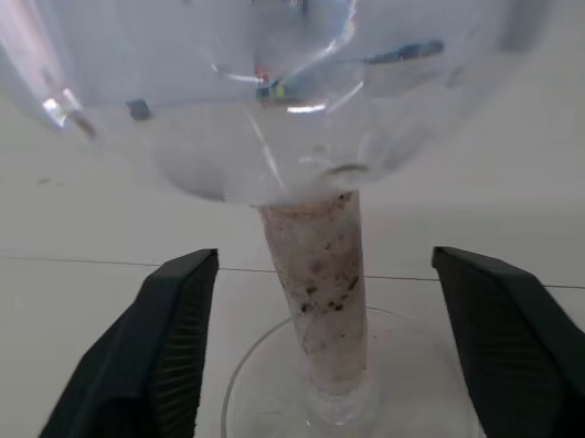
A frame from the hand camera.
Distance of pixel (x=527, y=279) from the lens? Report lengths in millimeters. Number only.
77
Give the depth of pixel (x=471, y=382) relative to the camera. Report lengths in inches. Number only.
3.3
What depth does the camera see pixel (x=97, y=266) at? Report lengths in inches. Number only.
7.9
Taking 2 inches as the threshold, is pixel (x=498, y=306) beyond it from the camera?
yes
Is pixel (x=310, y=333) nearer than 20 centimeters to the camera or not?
yes
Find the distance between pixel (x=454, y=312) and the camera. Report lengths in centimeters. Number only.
9.4
